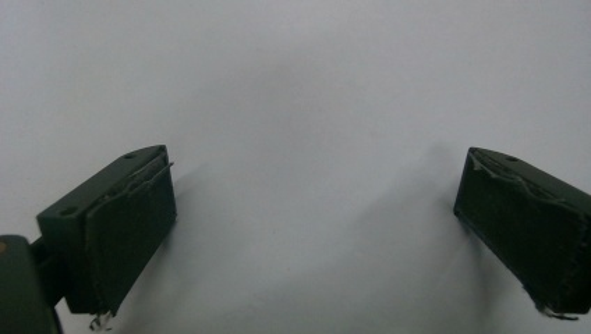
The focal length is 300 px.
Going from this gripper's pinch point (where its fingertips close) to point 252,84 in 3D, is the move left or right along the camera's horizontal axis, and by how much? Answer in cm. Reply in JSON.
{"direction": "left", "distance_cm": 2.6}

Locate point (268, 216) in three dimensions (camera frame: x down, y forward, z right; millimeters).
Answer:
(16, 97, -9)

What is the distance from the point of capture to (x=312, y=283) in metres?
0.089

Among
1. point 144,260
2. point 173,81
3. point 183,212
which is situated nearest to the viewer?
point 144,260

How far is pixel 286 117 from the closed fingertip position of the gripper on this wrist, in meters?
0.024

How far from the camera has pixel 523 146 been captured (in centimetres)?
10.9

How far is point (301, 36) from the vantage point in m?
0.129

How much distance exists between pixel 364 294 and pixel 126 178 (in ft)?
0.232

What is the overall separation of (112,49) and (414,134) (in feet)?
0.411

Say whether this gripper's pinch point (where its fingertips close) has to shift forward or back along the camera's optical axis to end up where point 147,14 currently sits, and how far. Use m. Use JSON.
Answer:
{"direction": "forward", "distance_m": 0.020}

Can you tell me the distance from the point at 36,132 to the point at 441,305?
14.6cm

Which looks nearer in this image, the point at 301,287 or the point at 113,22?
the point at 301,287

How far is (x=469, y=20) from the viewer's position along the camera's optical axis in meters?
0.135

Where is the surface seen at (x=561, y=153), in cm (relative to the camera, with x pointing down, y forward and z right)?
(-0.5, 10.8, 9.6)

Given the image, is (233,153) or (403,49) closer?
(233,153)

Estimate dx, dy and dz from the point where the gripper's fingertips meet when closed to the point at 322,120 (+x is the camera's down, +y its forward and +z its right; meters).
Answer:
(-0.019, 0.001, 0.000)

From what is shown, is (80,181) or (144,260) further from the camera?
(80,181)

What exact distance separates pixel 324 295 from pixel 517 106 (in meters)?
0.103

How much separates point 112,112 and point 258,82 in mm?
55

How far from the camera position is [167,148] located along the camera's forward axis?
0.347 feet

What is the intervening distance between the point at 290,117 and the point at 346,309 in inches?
2.62

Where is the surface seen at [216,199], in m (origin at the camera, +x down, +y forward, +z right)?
(0.011, 0.098, -0.026)

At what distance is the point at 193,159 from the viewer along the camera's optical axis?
10.4cm

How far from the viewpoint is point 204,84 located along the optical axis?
0.117m

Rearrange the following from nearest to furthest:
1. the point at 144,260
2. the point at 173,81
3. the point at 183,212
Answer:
the point at 144,260 → the point at 183,212 → the point at 173,81

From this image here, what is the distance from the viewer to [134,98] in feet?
0.374

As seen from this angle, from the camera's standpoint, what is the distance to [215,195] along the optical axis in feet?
0.325
